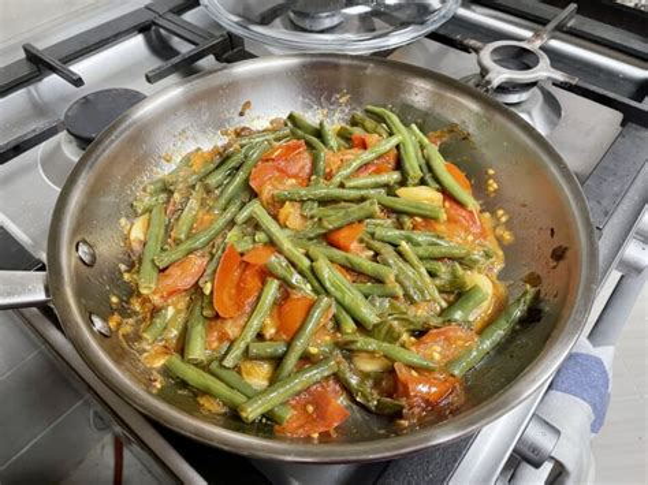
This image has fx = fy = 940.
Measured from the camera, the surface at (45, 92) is 635 mm away.
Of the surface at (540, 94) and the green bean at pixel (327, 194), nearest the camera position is the green bean at pixel (327, 194).
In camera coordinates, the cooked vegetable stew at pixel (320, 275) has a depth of 511 mm.
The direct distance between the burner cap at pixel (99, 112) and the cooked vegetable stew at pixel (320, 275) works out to 190 mm.
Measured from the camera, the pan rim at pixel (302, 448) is 414 mm away.
